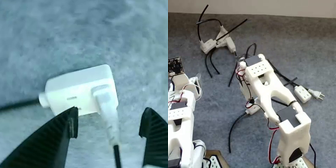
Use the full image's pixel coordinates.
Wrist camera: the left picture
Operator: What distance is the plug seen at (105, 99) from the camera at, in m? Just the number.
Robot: 0.119
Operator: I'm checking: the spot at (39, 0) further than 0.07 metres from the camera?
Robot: Yep.
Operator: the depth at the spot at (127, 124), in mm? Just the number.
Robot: 172
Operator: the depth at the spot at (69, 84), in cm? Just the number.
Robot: 13.0
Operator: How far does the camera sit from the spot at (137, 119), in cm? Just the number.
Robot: 16.7
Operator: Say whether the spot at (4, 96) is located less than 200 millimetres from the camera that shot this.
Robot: Yep.
